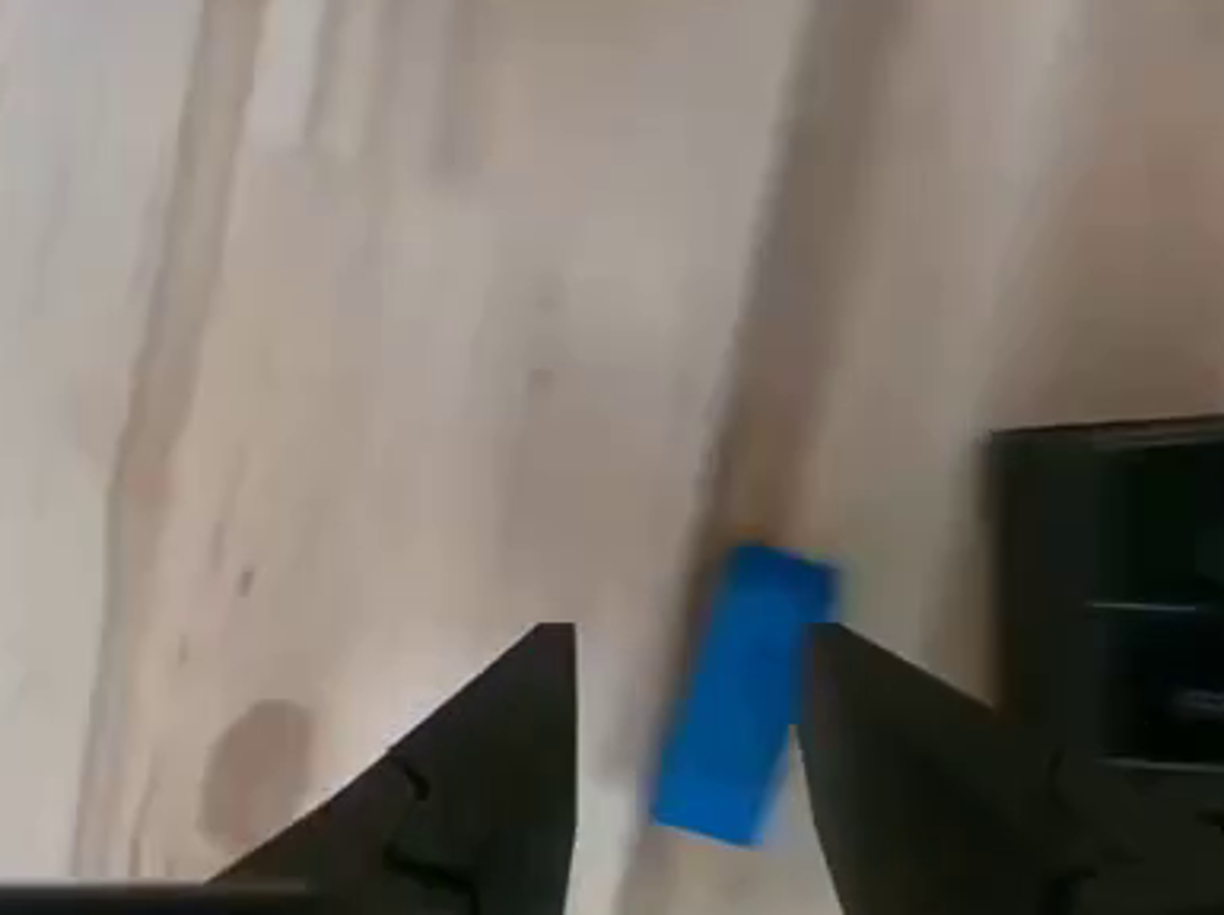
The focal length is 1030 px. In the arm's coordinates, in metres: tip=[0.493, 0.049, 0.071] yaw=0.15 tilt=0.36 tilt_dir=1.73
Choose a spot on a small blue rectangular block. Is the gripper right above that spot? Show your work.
Small blue rectangular block: at (742, 694)
Spot straight below the gripper: (663, 596)
Gap right in the picture ~ 0.013 m
Gap up in the picture ~ -0.016 m
Picture right, in the arm's axes = (cos(yaw), sin(yaw)) = (cos(0.15), sin(0.15)) = (0.989, 0.149)
Picture up, in the arm's axes = (-sin(yaw), cos(yaw)) = (-0.149, 0.989)
Move = gap right * picture right + gap up * picture up = 0.013 * (0.989, 0.149) + (-0.016) * (-0.149, 0.989) = (0.015, -0.014) m
Goal = tip + move = (0.493, 0.049) + (0.015, -0.014) = (0.508, 0.035) m
Distance to move = sqrt(0.015**2 + (-0.014)**2) = 0.021 m
Lined up (within 0.02 m)? 0.021 >= 0.02, so no
